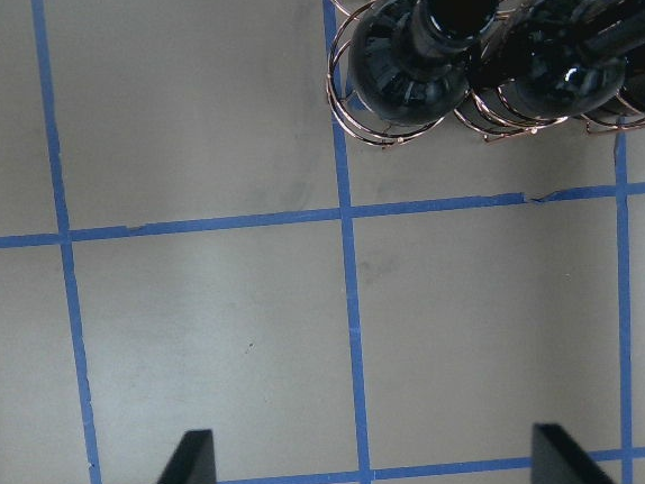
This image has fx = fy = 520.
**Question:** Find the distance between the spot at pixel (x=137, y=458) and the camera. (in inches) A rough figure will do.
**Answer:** 19

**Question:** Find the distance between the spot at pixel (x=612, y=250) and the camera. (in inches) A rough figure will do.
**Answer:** 17

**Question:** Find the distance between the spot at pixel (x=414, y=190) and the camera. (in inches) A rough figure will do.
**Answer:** 17

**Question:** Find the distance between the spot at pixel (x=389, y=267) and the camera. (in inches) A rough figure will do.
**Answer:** 18

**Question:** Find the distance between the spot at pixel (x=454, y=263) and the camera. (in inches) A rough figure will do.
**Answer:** 18

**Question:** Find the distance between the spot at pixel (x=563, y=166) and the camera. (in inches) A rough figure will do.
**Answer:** 17

